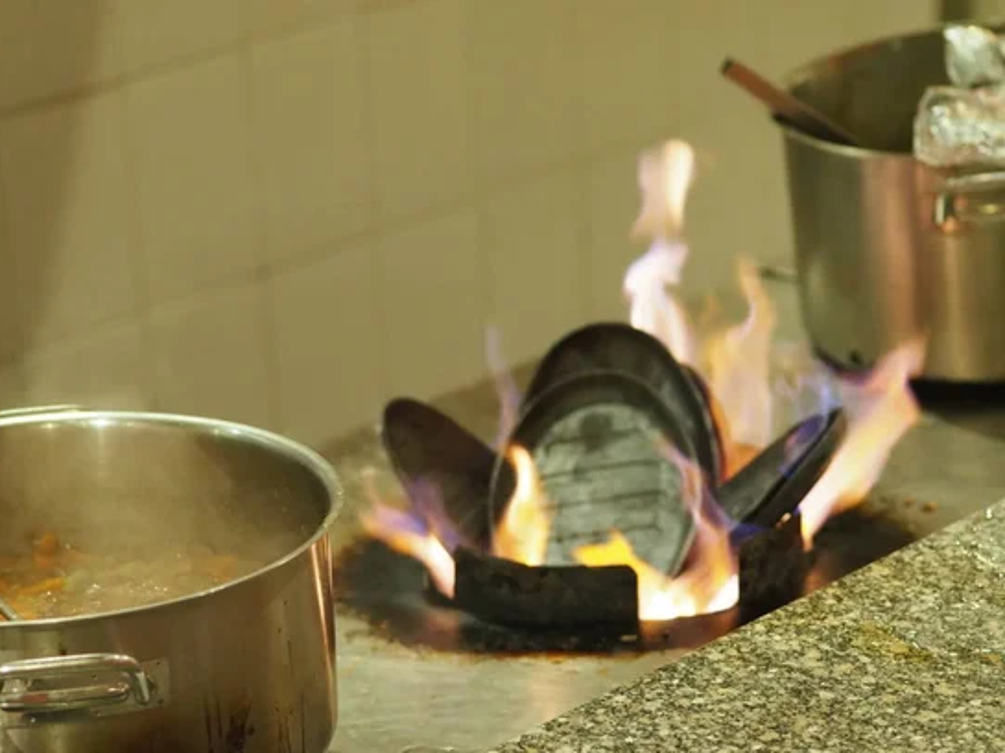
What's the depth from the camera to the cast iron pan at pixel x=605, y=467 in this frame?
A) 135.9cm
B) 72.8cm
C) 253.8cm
C
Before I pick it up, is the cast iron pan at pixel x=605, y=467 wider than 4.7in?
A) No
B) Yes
B
